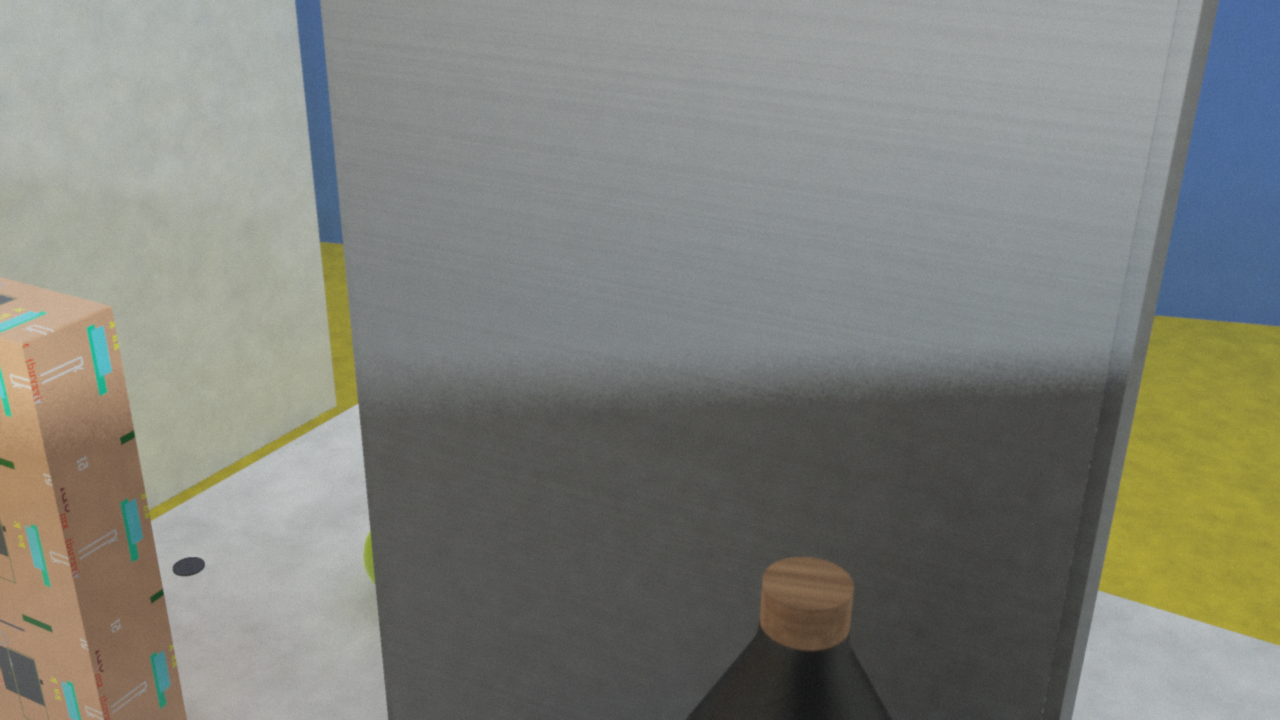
[request] What is the range offset of the point at x=383, y=636 behind the point at x=914, y=594 in cm? A rough figure will do.
[reply] 16
[request] Depth estimate for the coin at x=188, y=566, please. Give it in cm. A rough figure will do.
[reply] 95
[request] Depth to the point at x=933, y=105, please. Give it in cm. A rough figure will do.
[reply] 43
[request] How far off is the point at x=410, y=414 from whoever took this picture in cm? A rough figure will do.
[reply] 60
[request] If I'm looking through this camera, how far away is the point at x=335, y=207 in cm? A rough figure will do.
[reply] 414
[request] Give the depth of the point at x=1040, y=243 relative to the camera. Give it in cm. A rough figure will do.
[reply] 43
[request] Now find how far the point at x=1040, y=243 is from the coin at x=188, y=566. Give it in cm. A rough figure will do.
[reply] 73
